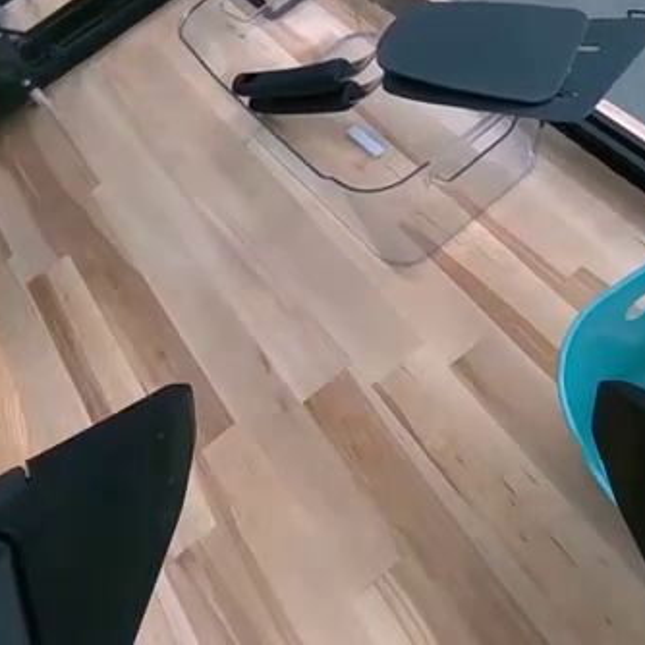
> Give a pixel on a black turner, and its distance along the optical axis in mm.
491,56, 373 millimeters
